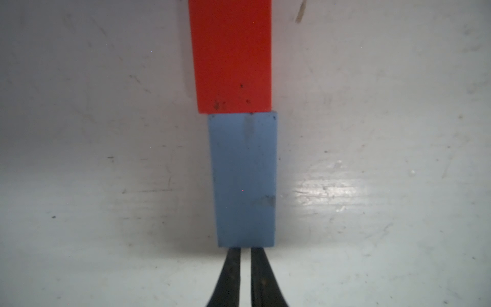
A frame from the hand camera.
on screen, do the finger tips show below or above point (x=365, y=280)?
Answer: above
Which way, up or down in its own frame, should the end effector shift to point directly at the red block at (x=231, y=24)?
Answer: up
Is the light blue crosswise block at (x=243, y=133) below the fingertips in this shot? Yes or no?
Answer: no
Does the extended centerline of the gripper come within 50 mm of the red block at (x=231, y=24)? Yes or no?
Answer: no
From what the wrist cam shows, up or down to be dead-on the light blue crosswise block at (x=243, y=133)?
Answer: up
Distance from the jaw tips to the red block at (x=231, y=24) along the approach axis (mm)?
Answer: roughly 13 mm
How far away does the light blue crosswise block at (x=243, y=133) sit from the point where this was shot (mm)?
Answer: roughly 72 mm
